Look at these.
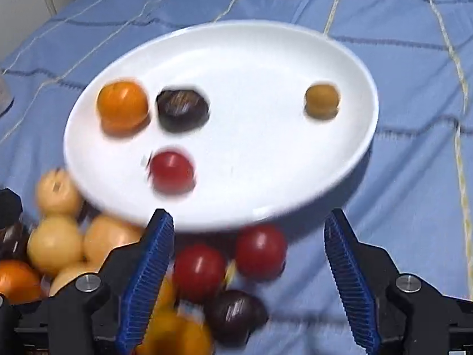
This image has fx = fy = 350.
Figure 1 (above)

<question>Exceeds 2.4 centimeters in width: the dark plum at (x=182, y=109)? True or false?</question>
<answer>true</answer>
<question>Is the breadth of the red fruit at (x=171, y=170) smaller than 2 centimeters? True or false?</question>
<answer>false</answer>
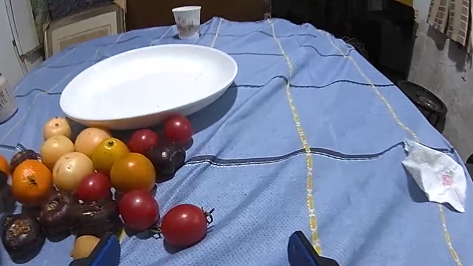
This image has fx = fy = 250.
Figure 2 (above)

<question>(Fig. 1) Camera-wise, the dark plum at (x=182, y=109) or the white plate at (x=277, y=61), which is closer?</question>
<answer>the dark plum</answer>
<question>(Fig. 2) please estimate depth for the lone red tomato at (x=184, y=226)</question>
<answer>15.9 centimeters</answer>
